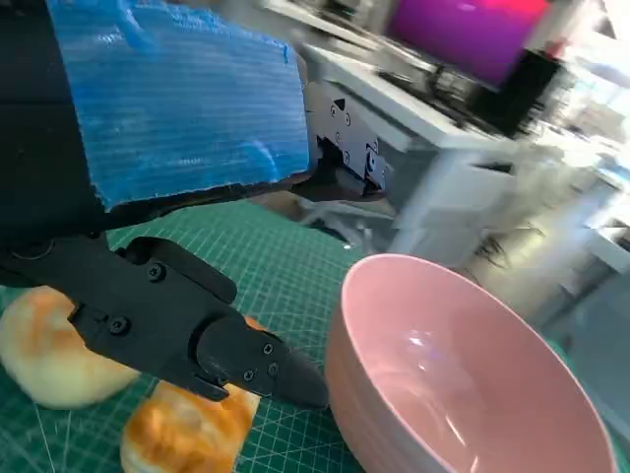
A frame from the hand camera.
**Question:** From this vantage point, how far off is pixel (465,17)? Round it.
**Answer:** 1.6 meters

**Question:** What distance is pixel (552,69) from the camera at? Round it.
**Answer:** 1.6 meters

**Question:** Estimate depth: pixel (432,271). Round it.
**Answer:** 0.3 meters

